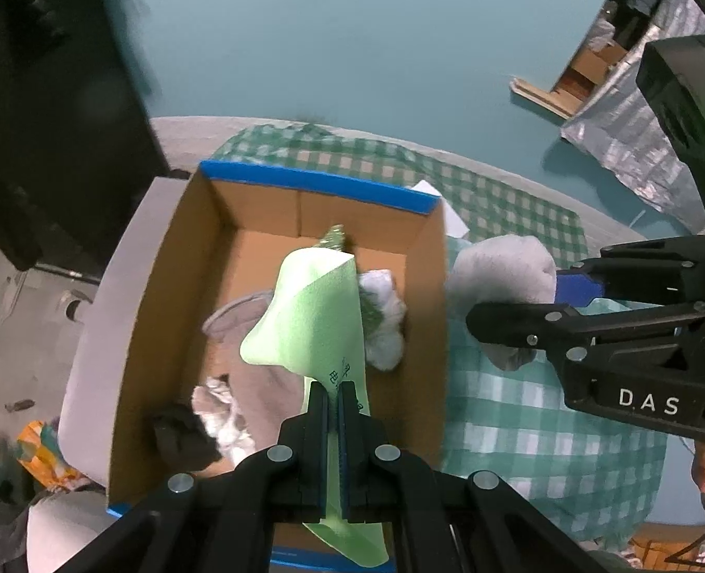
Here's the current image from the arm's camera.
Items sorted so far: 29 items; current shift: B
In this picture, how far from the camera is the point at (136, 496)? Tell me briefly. Depth: 16.8 cm.
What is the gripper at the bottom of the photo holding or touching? A light green, cloth-like item
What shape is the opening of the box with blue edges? The opening of the box is roughly rectangular.
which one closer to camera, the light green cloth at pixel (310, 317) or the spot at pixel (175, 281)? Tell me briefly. Should be the light green cloth.
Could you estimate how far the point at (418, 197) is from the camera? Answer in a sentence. The camera is 26.4 cm from the point at (418, 197).
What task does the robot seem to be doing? Moving items into or out of a box
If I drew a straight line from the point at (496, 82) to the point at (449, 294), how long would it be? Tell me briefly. Roughly 74.1 cm.
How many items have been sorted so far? 29 items
